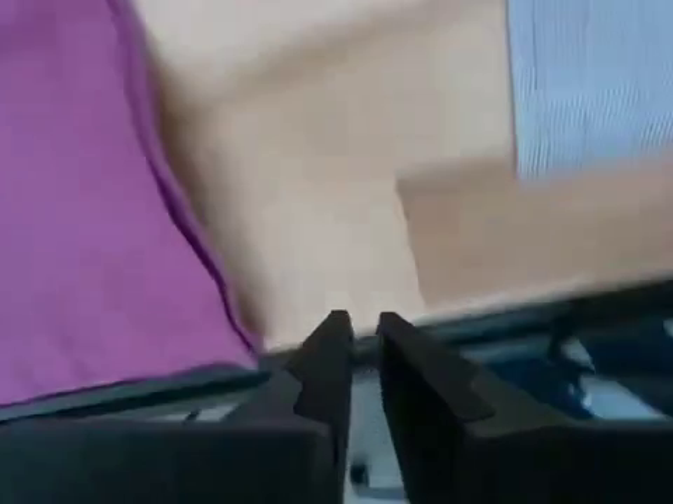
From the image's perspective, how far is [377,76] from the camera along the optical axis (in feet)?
0.393

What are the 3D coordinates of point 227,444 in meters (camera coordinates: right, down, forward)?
(-0.008, 0.014, 0.034)

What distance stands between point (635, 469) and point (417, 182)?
0.103 metres

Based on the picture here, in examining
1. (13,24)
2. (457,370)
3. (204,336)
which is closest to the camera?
(457,370)

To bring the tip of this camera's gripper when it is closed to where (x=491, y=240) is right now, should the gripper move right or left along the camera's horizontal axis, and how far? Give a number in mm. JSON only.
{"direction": "right", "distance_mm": 39}

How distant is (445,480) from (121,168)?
0.401 ft

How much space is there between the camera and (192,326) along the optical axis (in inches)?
6.14

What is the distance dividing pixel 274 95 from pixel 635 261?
11.9cm

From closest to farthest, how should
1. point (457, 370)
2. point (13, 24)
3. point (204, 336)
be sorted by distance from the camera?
1. point (457, 370)
2. point (13, 24)
3. point (204, 336)

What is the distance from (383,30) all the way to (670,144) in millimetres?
84

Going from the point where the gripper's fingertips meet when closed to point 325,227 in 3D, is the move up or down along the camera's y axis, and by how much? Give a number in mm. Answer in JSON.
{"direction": "up", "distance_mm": 27}

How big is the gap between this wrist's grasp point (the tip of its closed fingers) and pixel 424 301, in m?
0.045

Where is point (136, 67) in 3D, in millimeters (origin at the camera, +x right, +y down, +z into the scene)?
(-54, -50, 121)

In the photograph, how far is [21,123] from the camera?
13.0 centimetres

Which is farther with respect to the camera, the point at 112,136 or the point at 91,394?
the point at 91,394

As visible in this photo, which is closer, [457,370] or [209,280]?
[457,370]

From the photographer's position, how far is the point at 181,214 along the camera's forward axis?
13.9cm

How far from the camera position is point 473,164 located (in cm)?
12.9

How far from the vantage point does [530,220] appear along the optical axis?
0.135m

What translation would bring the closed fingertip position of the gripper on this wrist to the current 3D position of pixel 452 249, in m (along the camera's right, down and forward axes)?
(0.027, -0.021, 0.031)

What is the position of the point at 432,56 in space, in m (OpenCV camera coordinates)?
(0.025, -0.050, 0.117)

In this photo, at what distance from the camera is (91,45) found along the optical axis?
0.120m

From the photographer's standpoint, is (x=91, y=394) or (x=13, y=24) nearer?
(x=13, y=24)

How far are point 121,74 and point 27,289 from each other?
8.3cm

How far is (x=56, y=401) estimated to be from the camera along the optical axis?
6.92 inches

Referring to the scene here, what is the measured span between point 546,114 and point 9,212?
16.4 centimetres

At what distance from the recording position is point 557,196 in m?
0.132
